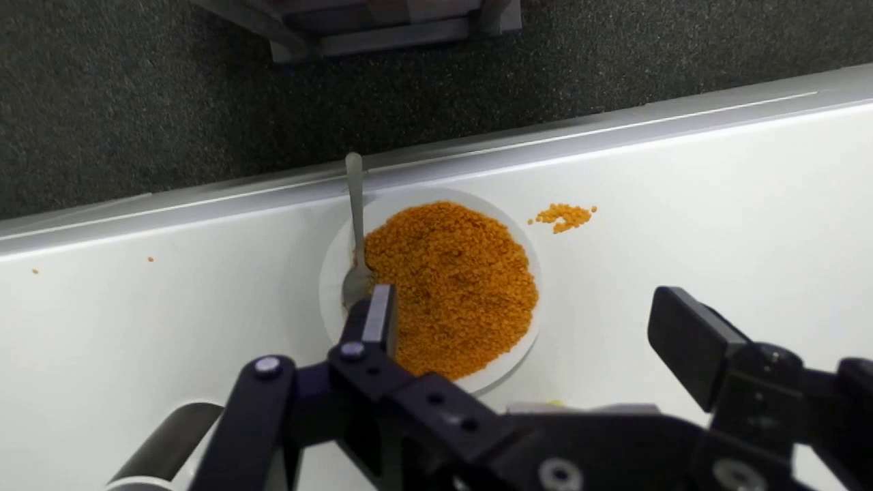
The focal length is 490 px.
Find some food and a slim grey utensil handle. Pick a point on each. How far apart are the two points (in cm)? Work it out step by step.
Food: pixel (444, 251), depth ≈ 39.3 cm
Slim grey utensil handle: pixel (352, 159), depth ≈ 35.1 cm
Offset across the image ≈ 9.3 cm
Depth offset = 39.3 − 35.1 = 4.2 cm
Total distance = √(offset across the image² + depth offset²) = √(9.3² + 4.2²) = 10.2 cm
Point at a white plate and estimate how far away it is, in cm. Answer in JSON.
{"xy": [392, 202], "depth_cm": 39.9}
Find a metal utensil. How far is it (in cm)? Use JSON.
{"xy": [356, 284], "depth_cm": 40.9}
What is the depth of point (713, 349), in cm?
13.0
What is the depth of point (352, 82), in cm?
120.5
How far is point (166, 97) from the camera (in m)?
1.199
